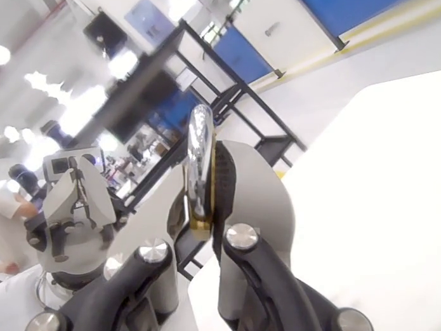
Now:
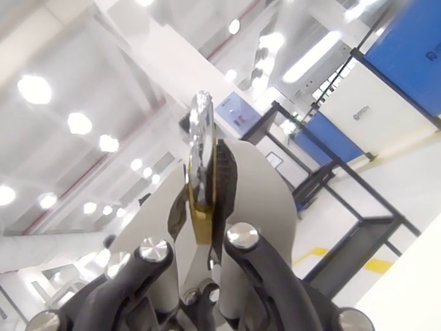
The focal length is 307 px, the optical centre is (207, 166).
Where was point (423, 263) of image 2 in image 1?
[293, 182]
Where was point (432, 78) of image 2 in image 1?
out of view
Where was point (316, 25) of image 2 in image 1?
out of view
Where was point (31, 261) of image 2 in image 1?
out of view
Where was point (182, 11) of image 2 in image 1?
out of view
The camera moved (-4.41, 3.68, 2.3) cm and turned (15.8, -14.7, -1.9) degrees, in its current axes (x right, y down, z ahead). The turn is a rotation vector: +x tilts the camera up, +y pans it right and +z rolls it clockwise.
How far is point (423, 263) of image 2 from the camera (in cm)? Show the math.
In image 1: (293, 182)
Lens distortion: too large to triangulate
Depth ≈ 49.0 cm
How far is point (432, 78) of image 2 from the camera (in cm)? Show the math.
In image 1: out of view, so can't triangulate
Depth ≈ 231.2 cm
